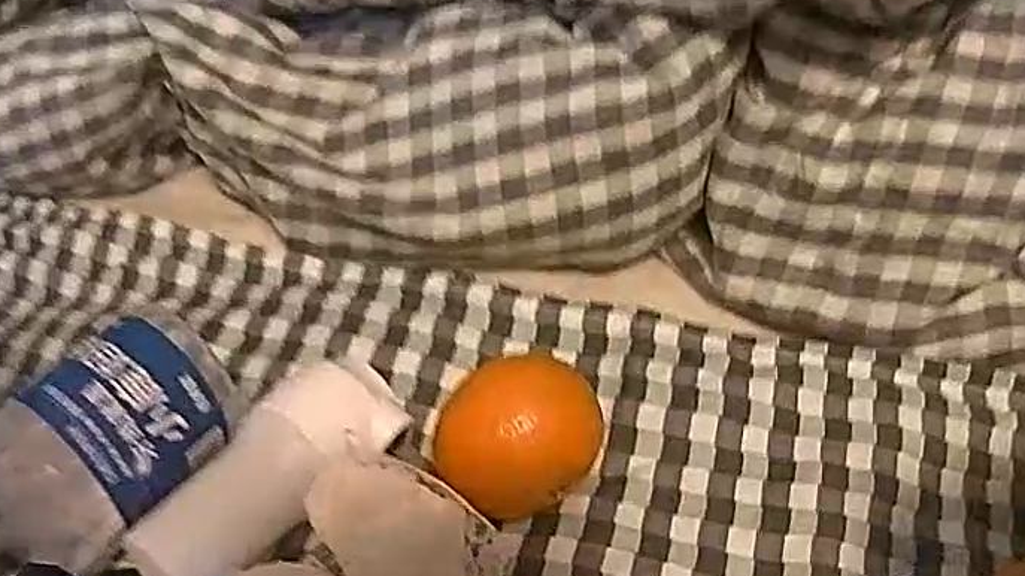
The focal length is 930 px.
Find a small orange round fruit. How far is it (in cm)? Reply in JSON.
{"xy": [519, 430], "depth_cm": 27.8}
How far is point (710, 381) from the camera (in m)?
0.326
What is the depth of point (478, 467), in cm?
28.0
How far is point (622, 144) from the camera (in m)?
0.341
